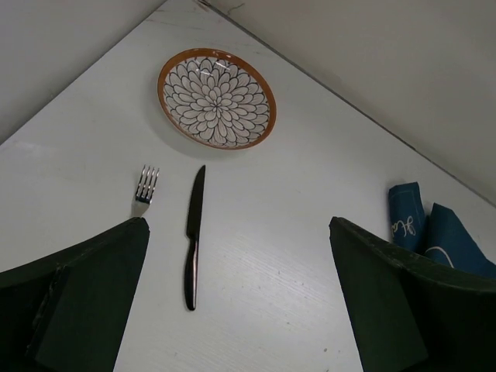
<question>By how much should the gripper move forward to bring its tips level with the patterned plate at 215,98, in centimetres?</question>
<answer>37.8 cm</answer>
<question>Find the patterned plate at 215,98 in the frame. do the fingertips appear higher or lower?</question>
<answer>Lower</answer>
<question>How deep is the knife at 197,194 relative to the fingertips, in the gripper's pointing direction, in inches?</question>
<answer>8.0 in</answer>
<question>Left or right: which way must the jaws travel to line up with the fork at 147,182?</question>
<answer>Left</answer>
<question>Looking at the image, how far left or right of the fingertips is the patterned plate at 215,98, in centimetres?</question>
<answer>5.3 cm left</answer>
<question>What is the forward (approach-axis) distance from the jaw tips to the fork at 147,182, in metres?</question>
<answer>0.204 m</answer>
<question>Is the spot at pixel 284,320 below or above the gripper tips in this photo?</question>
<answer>Below</answer>
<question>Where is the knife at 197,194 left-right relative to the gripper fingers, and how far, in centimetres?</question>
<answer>7.3 cm left</answer>
